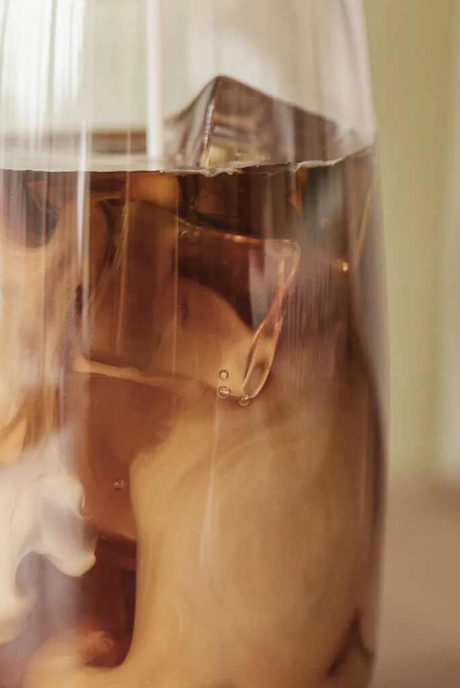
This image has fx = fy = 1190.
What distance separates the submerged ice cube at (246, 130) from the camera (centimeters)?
about 19.1cm
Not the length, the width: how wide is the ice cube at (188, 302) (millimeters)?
about 30mm
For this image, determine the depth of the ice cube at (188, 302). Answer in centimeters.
about 18.0cm
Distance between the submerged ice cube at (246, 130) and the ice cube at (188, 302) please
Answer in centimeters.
about 3.2cm
